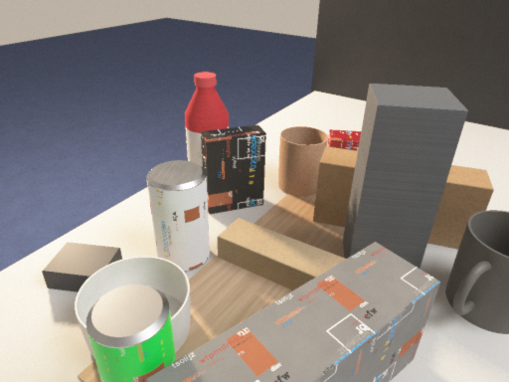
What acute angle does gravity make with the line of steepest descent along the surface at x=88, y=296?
About 2 deg

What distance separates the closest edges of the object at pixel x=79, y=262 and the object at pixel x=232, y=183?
About 6 inches

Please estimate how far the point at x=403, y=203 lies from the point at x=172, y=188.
About 10 inches

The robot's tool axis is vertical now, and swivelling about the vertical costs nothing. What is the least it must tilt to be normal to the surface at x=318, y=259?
About 0 deg

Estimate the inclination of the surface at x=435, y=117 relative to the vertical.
About 0 deg

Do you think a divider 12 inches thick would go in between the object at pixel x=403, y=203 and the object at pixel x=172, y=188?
No

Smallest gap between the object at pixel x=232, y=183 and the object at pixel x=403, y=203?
About 5 inches

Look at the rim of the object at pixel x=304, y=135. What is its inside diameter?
About 3 inches

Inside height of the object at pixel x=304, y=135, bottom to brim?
About 3 inches

